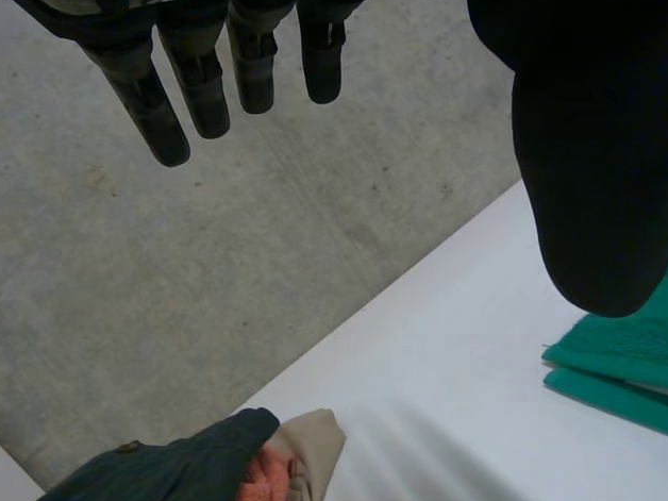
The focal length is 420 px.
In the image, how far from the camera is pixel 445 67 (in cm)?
75.6

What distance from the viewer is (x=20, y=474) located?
566 mm

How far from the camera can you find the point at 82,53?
60.7cm

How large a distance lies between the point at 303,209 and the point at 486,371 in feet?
1.40

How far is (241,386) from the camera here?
664 millimetres

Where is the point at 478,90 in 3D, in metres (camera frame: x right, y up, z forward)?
(0.268, 0.297, 0.773)

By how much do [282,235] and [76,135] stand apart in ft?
1.10

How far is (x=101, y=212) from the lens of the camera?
61.3 cm

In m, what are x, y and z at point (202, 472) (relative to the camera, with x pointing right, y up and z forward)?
(-0.082, -0.139, 0.259)

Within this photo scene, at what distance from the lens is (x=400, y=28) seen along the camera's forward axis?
73.4 cm

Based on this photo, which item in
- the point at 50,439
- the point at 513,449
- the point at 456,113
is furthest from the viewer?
the point at 456,113

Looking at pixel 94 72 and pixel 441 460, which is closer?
pixel 441 460

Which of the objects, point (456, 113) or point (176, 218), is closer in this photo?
point (176, 218)

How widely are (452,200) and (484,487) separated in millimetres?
576

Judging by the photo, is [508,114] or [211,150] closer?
[211,150]

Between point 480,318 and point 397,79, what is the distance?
1.591ft

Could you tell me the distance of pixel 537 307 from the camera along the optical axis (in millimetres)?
373

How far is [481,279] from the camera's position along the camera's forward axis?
50.2 centimetres

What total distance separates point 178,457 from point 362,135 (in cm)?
57.1

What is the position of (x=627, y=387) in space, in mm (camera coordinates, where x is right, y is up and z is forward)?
(170, -80, 239)

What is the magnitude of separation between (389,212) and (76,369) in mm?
545

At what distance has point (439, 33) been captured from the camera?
753 millimetres

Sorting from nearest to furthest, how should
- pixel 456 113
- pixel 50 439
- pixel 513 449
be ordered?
pixel 513 449 < pixel 50 439 < pixel 456 113
